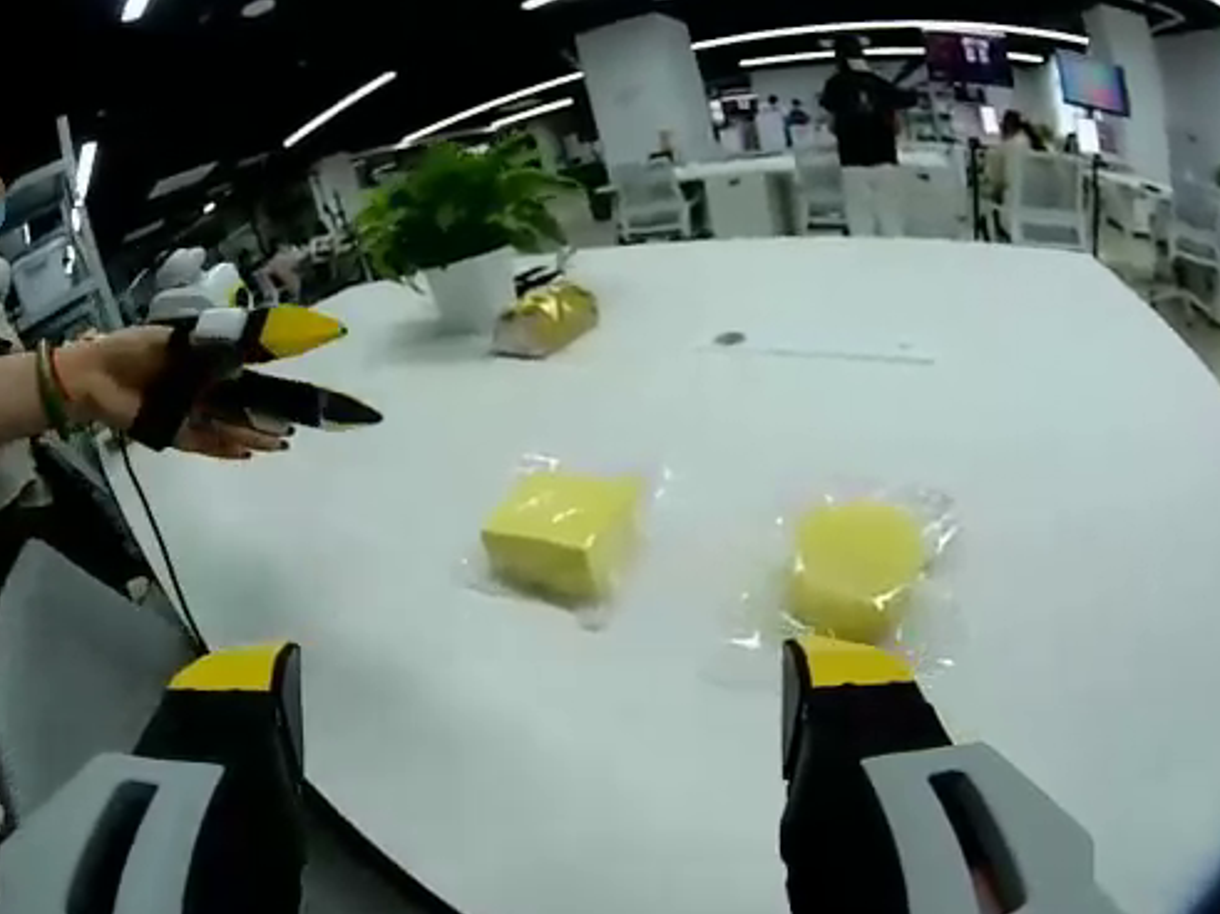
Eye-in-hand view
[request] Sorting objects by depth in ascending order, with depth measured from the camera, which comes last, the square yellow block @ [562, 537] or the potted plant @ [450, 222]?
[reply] the potted plant
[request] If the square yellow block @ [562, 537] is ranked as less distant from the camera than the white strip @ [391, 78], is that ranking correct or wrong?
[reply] correct
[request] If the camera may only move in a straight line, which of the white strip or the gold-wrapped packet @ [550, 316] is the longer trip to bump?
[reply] the white strip
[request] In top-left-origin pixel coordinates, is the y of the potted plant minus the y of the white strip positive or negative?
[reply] positive
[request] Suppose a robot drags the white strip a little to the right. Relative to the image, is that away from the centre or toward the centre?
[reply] toward the centre
